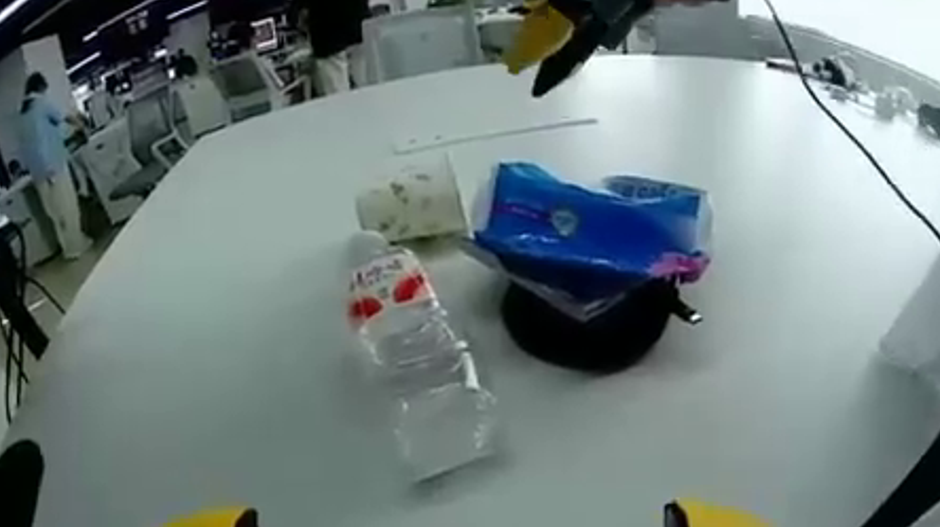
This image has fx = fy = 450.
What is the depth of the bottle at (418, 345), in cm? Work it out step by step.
Real span ≈ 4.4 cm
Edges: (369, 364), (456, 332)
Span in the image = √((456 - 369)² + (364 - 332)²) = 93 px
Depth = focal length × real span / span in the image = 450 × 4.4 / 93 = 21.3 cm
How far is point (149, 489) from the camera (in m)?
0.206
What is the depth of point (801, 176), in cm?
41.4
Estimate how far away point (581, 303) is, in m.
0.228
